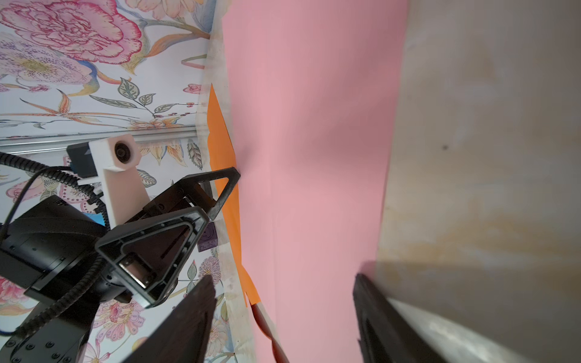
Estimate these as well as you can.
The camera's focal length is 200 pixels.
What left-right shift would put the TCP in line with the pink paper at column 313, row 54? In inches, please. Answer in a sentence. With respect to the gripper tips, the lateral displacement of the pink paper at column 313, row 54 is 0.5 inches right.
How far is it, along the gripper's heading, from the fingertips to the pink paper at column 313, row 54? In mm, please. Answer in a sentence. The remaining forward travel before the fingers are even with the pink paper at column 313, row 54 is 46 millimeters.
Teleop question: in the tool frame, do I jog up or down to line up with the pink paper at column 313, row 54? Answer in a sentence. To aim directly at the pink paper at column 313, row 54, the end effector must shift, in its own frame, up.
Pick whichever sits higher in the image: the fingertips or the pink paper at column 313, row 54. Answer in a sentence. The pink paper at column 313, row 54 is higher in the image.
